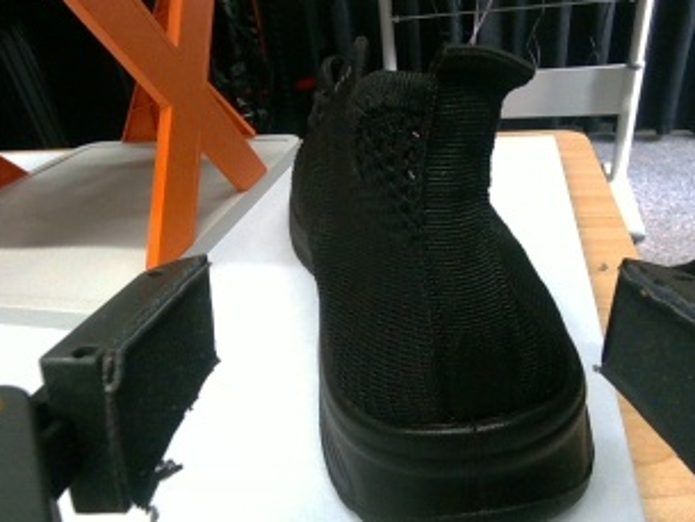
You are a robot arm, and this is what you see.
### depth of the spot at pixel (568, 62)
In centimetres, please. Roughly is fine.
About 185 centimetres.

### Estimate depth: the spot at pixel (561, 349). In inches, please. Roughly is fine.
About 5 inches.

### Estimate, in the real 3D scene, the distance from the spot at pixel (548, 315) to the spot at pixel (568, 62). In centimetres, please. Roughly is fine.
About 204 centimetres.

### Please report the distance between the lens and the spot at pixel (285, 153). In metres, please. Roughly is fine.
About 0.41 metres.

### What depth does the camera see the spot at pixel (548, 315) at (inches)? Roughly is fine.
About 5 inches.

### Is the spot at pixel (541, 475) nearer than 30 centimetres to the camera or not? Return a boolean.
True

